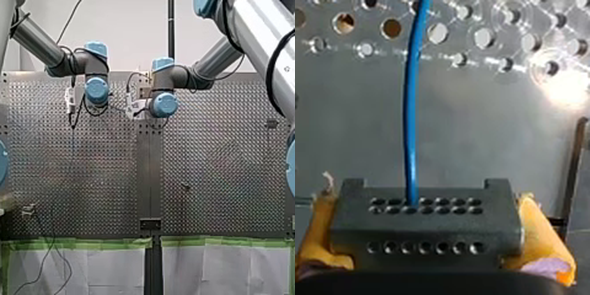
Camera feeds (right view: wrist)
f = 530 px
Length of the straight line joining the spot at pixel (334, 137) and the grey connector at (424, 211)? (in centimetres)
I'd say 12.2 cm.
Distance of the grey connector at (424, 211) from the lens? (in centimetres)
About 11.8 cm from the camera.
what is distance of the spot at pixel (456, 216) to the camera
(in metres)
0.115 m or so.
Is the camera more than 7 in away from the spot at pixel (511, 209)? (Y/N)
N
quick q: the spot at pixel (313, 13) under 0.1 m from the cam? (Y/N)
N
